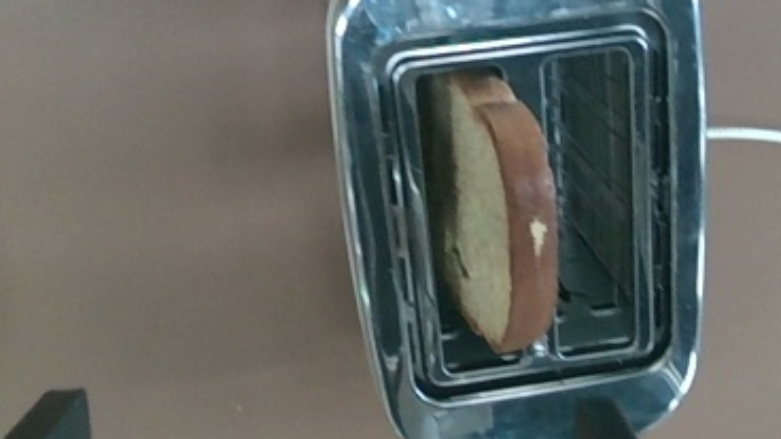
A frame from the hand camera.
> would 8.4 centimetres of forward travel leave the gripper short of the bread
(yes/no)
Yes
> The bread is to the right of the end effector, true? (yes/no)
Yes
